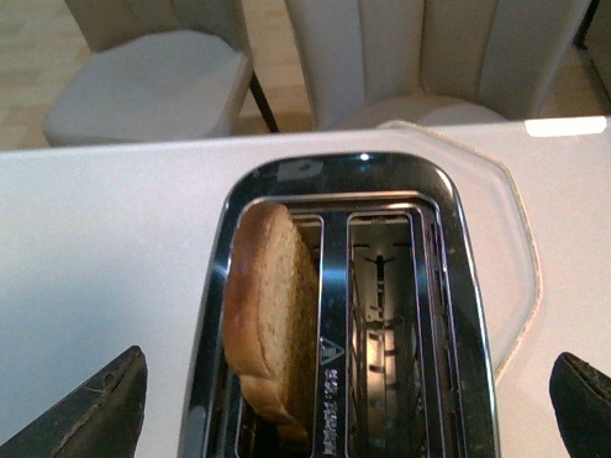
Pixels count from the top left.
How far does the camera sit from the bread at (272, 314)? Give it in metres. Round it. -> 0.24
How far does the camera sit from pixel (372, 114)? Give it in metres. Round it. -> 1.05
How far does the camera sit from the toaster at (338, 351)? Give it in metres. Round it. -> 0.25
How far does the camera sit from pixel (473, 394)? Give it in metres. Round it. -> 0.23
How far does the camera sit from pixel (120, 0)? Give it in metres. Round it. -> 1.26
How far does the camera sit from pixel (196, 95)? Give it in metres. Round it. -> 1.14
